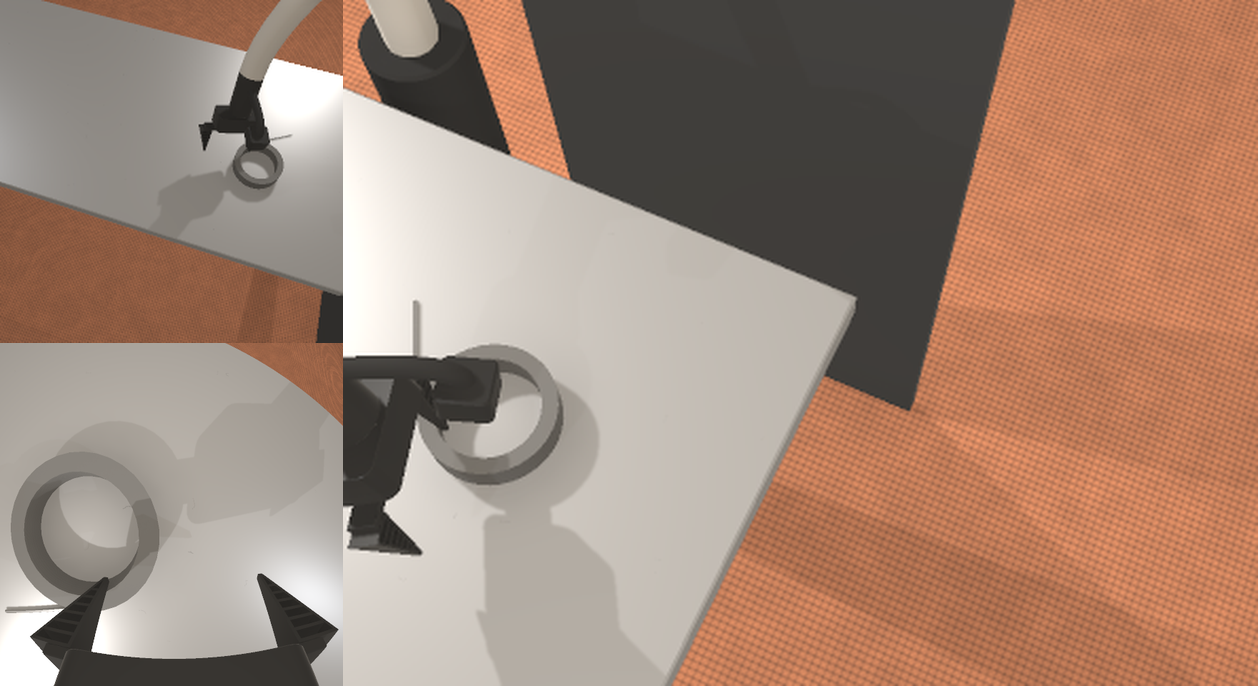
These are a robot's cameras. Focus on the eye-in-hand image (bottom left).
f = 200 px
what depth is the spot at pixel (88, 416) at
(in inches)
5.1 in from the camera.

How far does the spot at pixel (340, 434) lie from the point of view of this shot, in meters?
Maybe 0.157 m.

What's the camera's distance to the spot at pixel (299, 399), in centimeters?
Roughly 14.8 cm.

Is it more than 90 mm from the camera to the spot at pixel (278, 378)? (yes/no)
yes

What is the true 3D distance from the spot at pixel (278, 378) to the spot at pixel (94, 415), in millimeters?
Looks like 168 mm.

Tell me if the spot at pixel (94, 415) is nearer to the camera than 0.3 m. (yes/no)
yes

